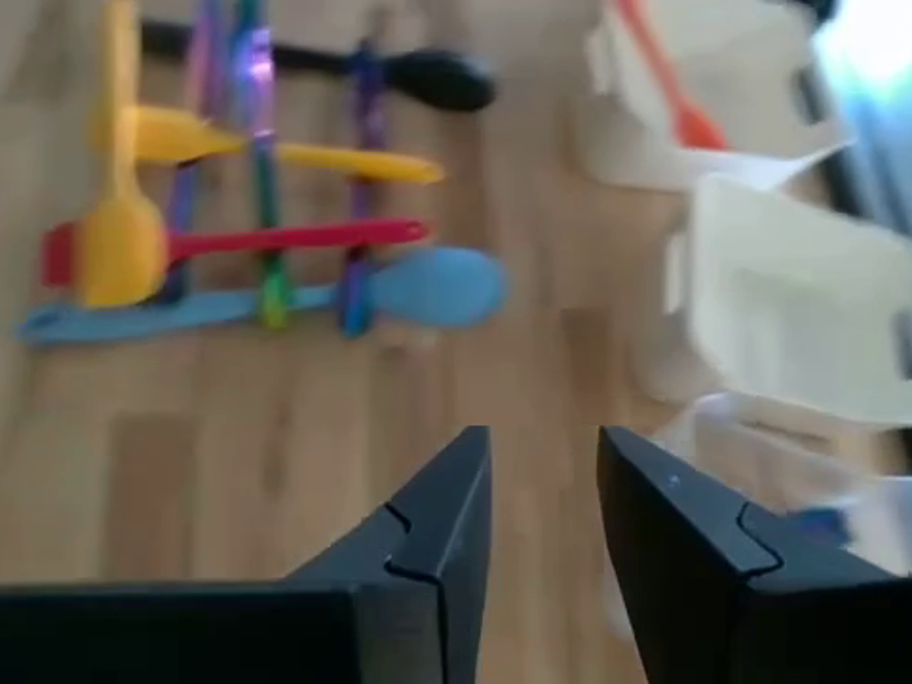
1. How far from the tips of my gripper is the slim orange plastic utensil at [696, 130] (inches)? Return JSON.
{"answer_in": 16.9}
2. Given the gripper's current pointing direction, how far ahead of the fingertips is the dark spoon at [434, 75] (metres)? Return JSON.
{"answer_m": 0.394}
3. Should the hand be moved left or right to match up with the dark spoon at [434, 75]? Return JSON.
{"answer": "left"}
